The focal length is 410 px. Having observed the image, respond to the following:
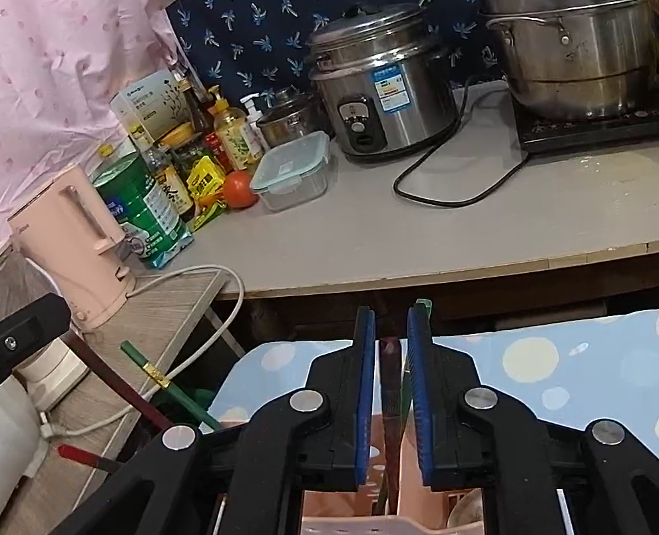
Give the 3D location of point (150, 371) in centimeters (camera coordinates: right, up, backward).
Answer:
(-11.7, -6.9, -24.4)

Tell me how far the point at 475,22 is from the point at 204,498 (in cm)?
96.5

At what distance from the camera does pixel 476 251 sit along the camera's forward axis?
17.97 inches

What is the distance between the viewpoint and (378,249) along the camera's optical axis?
539 mm

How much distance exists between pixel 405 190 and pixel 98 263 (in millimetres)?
528

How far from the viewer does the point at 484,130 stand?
2.258 ft

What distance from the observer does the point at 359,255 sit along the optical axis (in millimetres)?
545

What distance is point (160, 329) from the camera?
54.8cm

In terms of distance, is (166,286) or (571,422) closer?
(571,422)

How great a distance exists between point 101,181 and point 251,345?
0.418m

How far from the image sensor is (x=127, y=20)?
82.1cm

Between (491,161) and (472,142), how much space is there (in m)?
0.093

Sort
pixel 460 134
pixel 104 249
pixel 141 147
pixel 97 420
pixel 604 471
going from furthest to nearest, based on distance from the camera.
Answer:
1. pixel 141 147
2. pixel 460 134
3. pixel 104 249
4. pixel 97 420
5. pixel 604 471

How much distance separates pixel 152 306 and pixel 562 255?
579 mm

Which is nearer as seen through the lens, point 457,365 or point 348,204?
point 457,365

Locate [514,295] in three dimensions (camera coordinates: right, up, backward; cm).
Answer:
(26.1, -4.4, -54.5)

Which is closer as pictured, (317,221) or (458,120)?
(317,221)

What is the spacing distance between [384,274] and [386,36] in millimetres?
402

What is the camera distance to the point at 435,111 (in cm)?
67.7

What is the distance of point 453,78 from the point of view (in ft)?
2.903

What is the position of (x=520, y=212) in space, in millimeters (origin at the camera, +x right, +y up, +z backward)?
(238, 66, -472)

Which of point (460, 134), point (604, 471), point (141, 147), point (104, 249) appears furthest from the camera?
point (141, 147)

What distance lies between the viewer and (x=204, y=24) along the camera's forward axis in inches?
37.48
